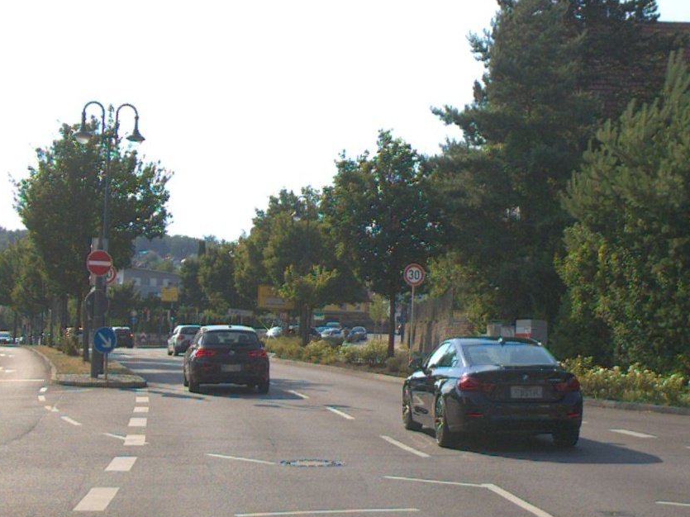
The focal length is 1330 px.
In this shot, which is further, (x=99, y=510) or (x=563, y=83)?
(x=563, y=83)

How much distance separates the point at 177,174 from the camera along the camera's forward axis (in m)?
44.8

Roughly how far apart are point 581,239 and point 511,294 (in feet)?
23.7

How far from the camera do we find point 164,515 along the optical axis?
34.3 ft

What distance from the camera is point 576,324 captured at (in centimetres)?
3374

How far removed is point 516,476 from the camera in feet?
44.5

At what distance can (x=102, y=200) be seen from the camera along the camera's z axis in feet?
139

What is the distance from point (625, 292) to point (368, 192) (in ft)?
39.5

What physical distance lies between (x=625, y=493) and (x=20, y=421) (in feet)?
34.5

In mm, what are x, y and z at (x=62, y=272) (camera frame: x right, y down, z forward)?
(-11242, 560, 53130)

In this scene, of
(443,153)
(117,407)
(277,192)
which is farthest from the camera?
(277,192)

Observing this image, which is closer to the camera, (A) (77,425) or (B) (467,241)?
(A) (77,425)

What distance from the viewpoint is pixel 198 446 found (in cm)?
1659

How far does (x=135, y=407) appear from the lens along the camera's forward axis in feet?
78.2

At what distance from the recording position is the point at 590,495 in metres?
12.0

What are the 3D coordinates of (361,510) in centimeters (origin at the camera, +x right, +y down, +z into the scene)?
(14, 197, 1088)

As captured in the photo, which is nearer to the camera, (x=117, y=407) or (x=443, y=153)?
(x=117, y=407)

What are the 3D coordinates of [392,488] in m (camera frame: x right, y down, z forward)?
(0.45, 2.06, 12.48)

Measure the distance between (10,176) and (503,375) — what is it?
3059 centimetres

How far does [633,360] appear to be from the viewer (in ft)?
103

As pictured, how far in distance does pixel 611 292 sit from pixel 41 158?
69.8 feet

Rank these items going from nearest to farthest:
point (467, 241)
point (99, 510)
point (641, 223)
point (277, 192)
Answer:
1. point (99, 510)
2. point (641, 223)
3. point (467, 241)
4. point (277, 192)

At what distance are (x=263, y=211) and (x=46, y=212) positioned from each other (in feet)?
114
